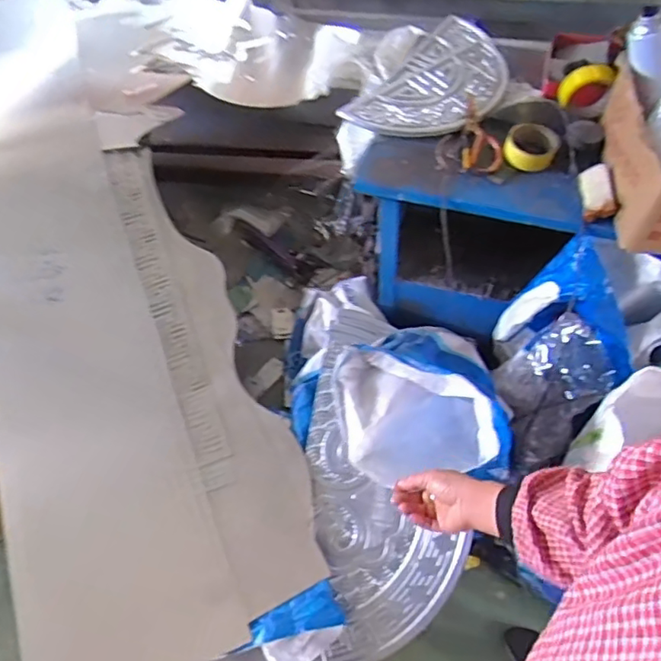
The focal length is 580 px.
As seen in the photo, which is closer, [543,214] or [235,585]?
[543,214]

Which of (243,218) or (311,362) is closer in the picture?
(311,362)

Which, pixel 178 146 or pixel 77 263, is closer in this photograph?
pixel 77 263

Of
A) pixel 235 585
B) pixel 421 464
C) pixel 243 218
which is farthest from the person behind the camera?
pixel 243 218

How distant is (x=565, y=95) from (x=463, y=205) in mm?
323

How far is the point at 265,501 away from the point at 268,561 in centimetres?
12.4

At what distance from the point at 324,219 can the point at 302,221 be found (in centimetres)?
7.2

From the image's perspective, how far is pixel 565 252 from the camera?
1076 millimetres

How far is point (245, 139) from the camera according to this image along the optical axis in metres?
1.865

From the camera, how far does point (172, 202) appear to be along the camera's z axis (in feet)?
6.221

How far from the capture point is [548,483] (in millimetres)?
550

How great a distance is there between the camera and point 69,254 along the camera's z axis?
146.6 cm

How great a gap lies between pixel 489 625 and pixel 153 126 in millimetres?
1566

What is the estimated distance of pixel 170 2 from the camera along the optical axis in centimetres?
202.0

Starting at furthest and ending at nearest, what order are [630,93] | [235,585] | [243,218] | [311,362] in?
[243,218] > [311,362] > [235,585] > [630,93]

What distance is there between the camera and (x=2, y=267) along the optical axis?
147.2 centimetres

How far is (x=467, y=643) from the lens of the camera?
3.892ft

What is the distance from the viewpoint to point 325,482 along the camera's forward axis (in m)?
1.286

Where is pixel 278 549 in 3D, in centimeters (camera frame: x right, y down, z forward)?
(-11.2, 47.0, 124.7)

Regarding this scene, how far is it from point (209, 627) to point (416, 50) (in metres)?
1.308

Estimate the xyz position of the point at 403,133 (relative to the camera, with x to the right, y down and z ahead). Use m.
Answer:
(0.139, -0.376, 1.111)

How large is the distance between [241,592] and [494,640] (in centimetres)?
52.8

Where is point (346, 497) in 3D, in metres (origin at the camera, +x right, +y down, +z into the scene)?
(0.034, 0.365, 1.268)
